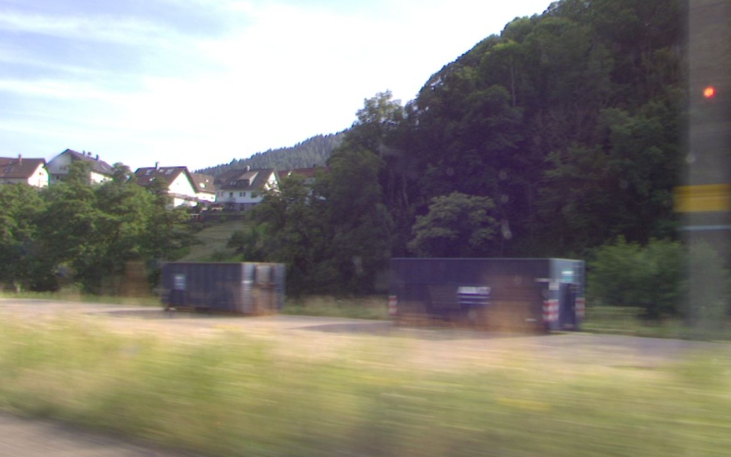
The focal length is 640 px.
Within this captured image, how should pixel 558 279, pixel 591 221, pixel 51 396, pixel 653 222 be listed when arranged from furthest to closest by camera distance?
1. pixel 591 221
2. pixel 653 222
3. pixel 558 279
4. pixel 51 396

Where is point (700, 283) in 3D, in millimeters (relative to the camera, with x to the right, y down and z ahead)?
(17001, 2664, 30416)

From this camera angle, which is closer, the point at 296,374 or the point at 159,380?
the point at 159,380

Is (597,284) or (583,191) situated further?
(583,191)

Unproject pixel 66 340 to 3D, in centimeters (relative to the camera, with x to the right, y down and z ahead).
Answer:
(-348, 128, 807)

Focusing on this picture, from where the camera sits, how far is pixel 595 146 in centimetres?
7371

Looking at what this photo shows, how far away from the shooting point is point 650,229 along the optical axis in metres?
72.7

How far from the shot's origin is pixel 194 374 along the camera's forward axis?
5484 mm

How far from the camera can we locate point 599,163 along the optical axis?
70.2 meters

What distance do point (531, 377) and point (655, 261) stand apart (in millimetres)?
22901

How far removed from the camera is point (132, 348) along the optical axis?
21.0ft

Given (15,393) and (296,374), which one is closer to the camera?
(296,374)

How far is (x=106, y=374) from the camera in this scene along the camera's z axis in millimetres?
6083

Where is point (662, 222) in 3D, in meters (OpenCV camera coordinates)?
(32.16, -0.64, 65.54)

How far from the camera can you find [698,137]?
68629mm

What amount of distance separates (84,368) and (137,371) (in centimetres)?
62

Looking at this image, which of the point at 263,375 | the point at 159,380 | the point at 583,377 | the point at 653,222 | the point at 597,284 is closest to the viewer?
the point at 159,380

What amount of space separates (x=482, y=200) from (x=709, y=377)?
63376mm

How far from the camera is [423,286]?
2457cm

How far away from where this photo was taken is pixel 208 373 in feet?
18.2

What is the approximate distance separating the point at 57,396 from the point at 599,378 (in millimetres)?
9265

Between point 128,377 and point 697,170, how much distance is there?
7438 cm

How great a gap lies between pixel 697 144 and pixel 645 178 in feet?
23.0
